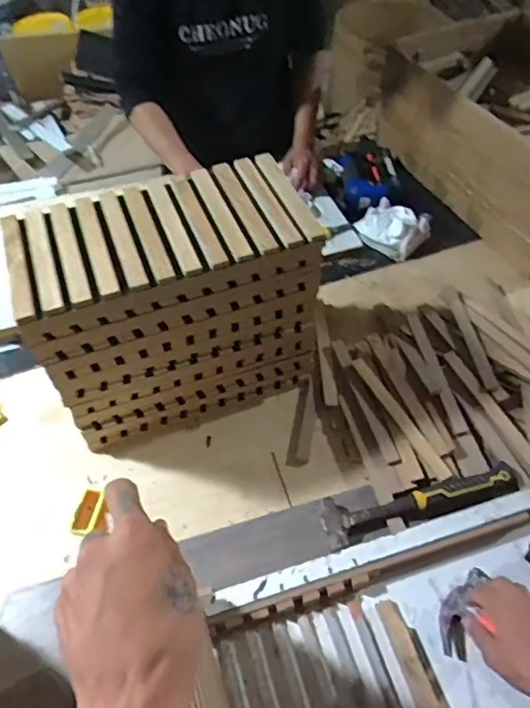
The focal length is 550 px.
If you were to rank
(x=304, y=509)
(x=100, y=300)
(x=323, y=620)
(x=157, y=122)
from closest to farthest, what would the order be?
(x=100, y=300)
(x=323, y=620)
(x=304, y=509)
(x=157, y=122)

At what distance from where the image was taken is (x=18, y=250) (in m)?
0.636

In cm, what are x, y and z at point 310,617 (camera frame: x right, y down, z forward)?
(5.5, 31.8, 66.5)

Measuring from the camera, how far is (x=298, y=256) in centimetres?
65.3

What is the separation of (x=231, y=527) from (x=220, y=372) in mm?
213

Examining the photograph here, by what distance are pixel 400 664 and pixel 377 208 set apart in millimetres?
810

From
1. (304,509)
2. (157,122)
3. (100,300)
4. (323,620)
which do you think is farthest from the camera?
(157,122)

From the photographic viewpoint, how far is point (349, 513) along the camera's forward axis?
29.33 inches

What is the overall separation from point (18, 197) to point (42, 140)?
0.450 metres

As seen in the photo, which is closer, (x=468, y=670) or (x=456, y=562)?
(x=468, y=670)

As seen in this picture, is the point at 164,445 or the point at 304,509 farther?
the point at 164,445

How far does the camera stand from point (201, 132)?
1.258 metres

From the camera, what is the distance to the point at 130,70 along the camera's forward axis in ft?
3.941

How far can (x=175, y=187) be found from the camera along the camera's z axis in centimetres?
71.6

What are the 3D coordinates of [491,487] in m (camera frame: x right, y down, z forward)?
(0.306, 0.180, 0.747)

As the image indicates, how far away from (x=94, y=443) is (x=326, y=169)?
75.8 cm

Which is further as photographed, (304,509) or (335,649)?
(304,509)

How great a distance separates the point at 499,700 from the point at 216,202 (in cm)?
66.0

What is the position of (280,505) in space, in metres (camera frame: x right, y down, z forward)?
(0.021, 0.214, 0.781)

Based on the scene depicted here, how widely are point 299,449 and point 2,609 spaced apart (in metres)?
0.445

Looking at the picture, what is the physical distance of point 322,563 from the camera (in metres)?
0.679

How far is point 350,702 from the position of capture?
0.609m

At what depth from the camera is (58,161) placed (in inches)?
86.42
